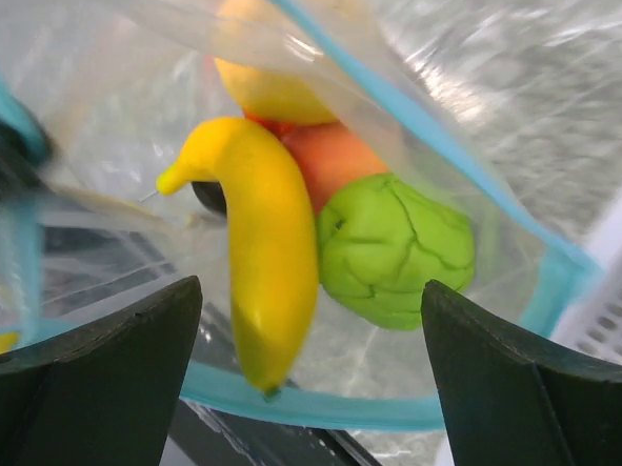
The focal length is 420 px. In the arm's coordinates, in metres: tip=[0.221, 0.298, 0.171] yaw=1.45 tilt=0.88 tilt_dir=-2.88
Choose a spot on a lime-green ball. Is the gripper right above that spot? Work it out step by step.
Lime-green ball: pixel (388, 239)
Where the gripper would land: (316, 285)
Gap right in the image ≈ 0.023 m
Gap up in the image ≈ 0.017 m
Image right, in the arm's axes = (cos(yaw), sin(yaw)) = (cos(1.45), sin(1.45)) = (0.121, 0.993)
Image up, in the arm's axes = (-sin(yaw), cos(yaw)) = (-0.993, 0.121)
Move = gap right × image right + gap up × image up = 0.023 × (0.121, 0.993) + 0.017 × (-0.993, 0.121) = (-0.014, 0.025) m
New position = tip + move = (0.221, 0.298) + (-0.014, 0.025) = (0.207, 0.323) m
Distance to move = √((-0.014)² + 0.025²) = 0.029 m
Lined up (within 0.02 m)? 0.029 ≥ 0.02, so no
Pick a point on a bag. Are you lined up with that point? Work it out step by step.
Bag: pixel (121, 68)
Where the gripper would land: (316, 285)
Gap right in the image ≈ -0.272 m
Gap up in the image ≈ 0.157 m
Image right, in the arm's axes = (cos(yaw), sin(yaw)) = (cos(1.45), sin(1.45)) = (0.121, 0.993)
Image up, in the arm's axes = (-sin(yaw), cos(yaw)) = (-0.993, 0.121)
Move = gap right × image right + gap up × image up = -0.272 × (0.121, 0.993) + 0.157 × (-0.993, 0.121) = (-0.189, -0.251) m
New position = tip + move = (0.221, 0.298) + (-0.189, -0.251) = (0.032, 0.047) m
Distance to move = √((-0.189)² + (-0.251)²) = 0.314 m
Lined up (within 0.02 m)? 0.314 ≥ 0.02, so no
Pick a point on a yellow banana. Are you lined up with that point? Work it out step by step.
Yellow banana: pixel (236, 153)
Where the gripper would land: (316, 285)
Gap right in the image ≈ -0.042 m
Gap up in the image ≈ 0.052 m
Image right, in the arm's axes = (cos(yaw), sin(yaw)) = (cos(1.45), sin(1.45)) = (0.121, 0.993)
Image up, in the arm's axes = (-sin(yaw), cos(yaw)) = (-0.993, 0.121)
Move = gap right × image right + gap up × image up = -0.042 × (0.121, 0.993) + 0.052 × (-0.993, 0.121) = (-0.057, -0.035) m
New position = tip + move = (0.221, 0.298) + (-0.057, -0.035) = (0.164, 0.263) m
Distance to move = √((-0.057)² + (-0.035)²) = 0.067 m
Lined up (within 0.02 m)? 0.067 ≥ 0.02, so no
